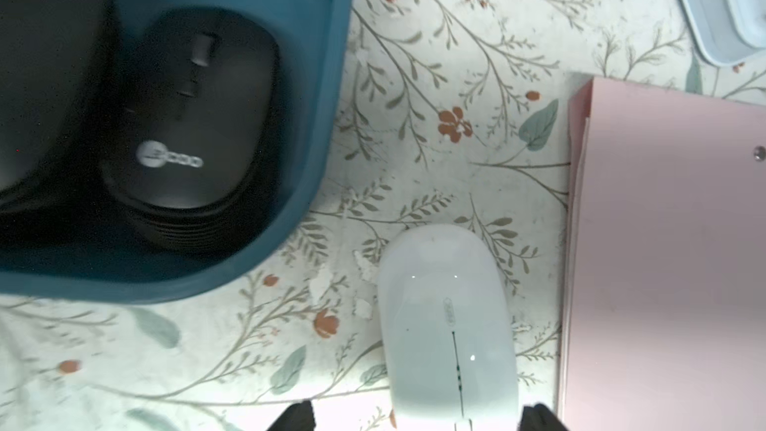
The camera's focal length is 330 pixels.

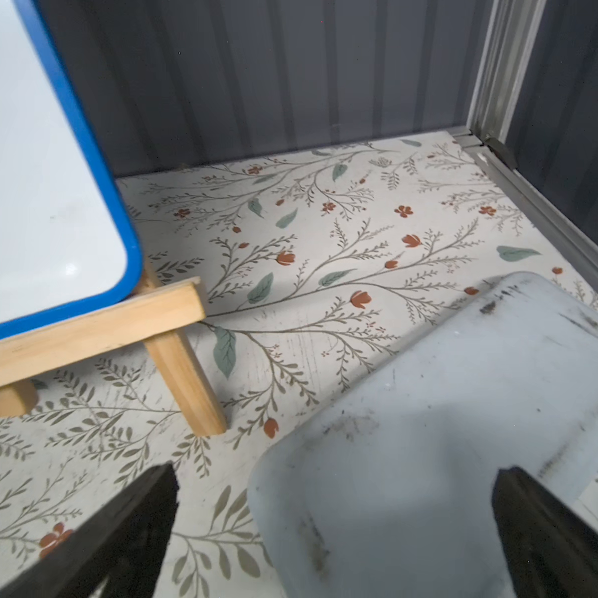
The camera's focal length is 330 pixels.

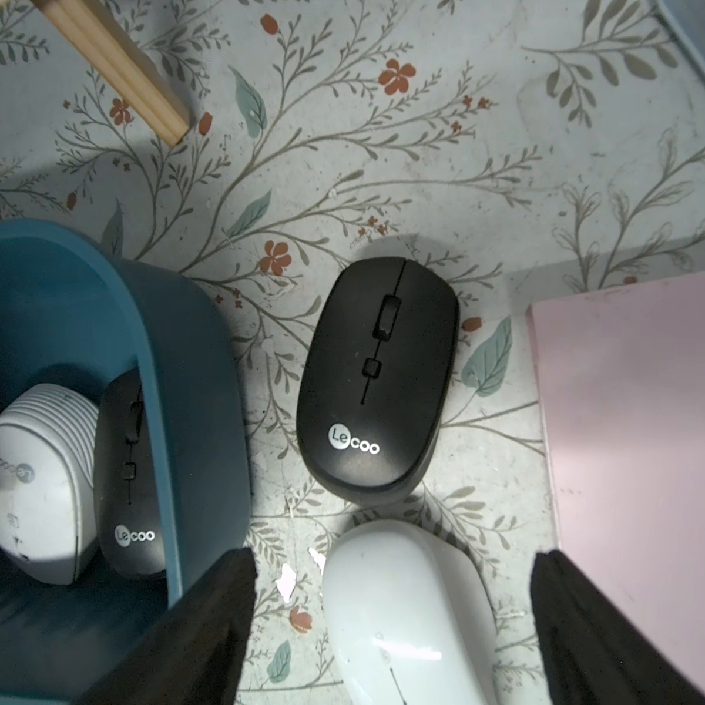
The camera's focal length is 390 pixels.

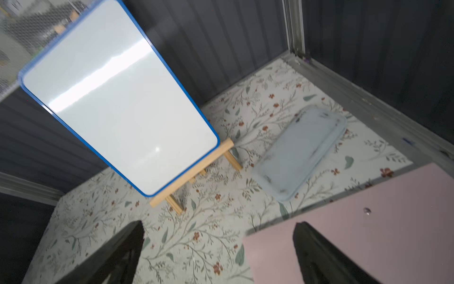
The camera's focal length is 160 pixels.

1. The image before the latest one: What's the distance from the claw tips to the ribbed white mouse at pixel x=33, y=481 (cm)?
19.6
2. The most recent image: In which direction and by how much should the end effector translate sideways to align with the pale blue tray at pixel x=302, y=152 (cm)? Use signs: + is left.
-15.8
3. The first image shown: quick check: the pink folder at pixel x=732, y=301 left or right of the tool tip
right
